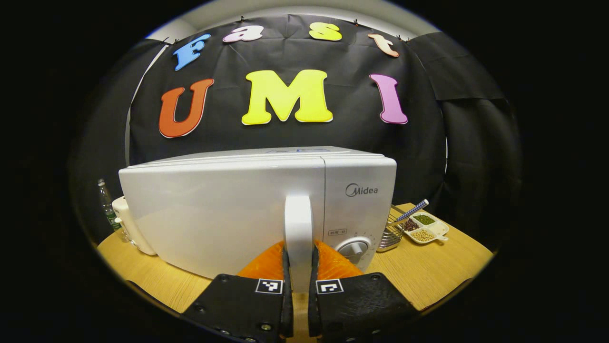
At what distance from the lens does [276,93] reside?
490mm

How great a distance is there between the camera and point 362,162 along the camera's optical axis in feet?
0.390

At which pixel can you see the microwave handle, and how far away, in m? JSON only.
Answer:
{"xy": [298, 228], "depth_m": 0.100}

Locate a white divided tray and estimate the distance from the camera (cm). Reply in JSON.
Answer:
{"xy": [426, 227], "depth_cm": 28.3}

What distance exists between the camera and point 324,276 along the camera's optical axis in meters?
0.078

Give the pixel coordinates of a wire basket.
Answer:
[392, 233]

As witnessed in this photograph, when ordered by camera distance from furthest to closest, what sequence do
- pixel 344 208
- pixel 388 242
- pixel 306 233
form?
pixel 388 242, pixel 344 208, pixel 306 233

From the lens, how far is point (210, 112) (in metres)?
0.459

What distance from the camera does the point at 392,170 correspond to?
0.120 m

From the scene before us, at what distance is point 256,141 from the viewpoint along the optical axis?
0.505m

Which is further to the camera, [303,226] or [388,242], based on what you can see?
[388,242]

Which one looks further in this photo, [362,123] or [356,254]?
[362,123]

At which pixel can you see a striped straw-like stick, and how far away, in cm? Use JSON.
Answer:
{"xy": [411, 211], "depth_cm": 23.6}

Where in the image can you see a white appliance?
[126,223]

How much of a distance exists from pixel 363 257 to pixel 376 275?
0.088 meters

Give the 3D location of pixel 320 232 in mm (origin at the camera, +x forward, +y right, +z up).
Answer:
(130, 16, -61)

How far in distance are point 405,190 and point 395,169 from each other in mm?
629

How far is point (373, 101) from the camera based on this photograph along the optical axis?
0.518 m

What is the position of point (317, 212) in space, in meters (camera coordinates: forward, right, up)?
(0.126, 0.012, -0.037)

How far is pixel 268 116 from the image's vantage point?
0.499 metres

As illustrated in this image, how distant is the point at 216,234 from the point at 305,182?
4.36 inches

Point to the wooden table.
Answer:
(428, 271)

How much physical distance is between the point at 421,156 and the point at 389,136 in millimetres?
226
